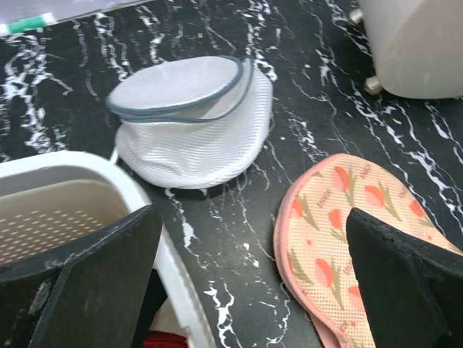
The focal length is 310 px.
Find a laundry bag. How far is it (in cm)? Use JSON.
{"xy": [192, 104], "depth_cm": 30.9}
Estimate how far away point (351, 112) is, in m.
0.430
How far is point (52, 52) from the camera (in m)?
0.422
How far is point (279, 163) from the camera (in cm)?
39.4
